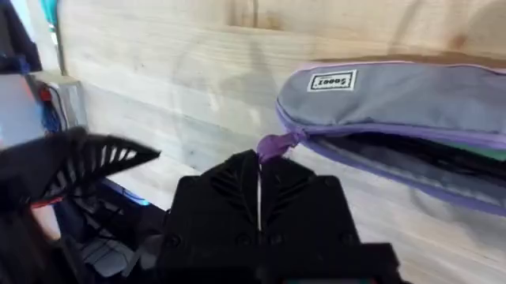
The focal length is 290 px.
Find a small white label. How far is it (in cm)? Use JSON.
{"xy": [333, 81], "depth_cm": 24.3}
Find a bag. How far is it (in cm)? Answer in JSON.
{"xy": [403, 118], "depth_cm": 19.7}
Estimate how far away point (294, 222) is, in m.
0.12
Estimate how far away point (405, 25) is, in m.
0.25
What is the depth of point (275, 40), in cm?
32.2
